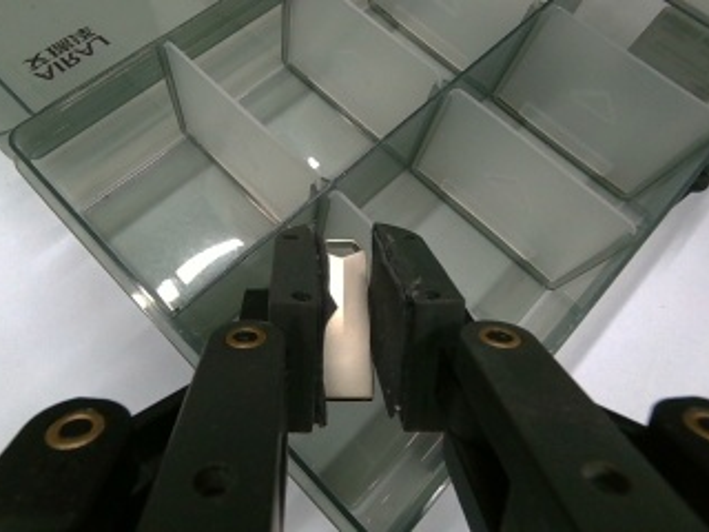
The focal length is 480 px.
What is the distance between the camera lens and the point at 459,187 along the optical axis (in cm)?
16.3

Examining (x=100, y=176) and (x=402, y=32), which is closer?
(x=100, y=176)

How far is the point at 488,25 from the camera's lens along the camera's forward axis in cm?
17.0

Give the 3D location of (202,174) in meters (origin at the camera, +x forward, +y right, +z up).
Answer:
(0.161, -0.052, 0.032)

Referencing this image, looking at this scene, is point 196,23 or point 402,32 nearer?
point 196,23

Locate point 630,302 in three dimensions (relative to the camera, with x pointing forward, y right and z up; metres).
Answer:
(0.168, 0.091, -0.012)

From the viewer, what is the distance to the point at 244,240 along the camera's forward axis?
155mm

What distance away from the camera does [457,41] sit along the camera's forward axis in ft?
0.597

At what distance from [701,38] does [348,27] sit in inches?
4.79

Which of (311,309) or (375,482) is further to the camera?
(375,482)

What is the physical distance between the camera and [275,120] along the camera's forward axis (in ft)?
0.570

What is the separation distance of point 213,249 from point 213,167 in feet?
0.101

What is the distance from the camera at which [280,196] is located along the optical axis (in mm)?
142

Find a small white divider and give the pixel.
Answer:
(346, 333)

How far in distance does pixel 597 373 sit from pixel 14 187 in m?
0.199

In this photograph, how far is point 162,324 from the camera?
0.102 meters

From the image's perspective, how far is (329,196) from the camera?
11.6cm

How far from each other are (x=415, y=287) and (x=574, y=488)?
0.032 metres
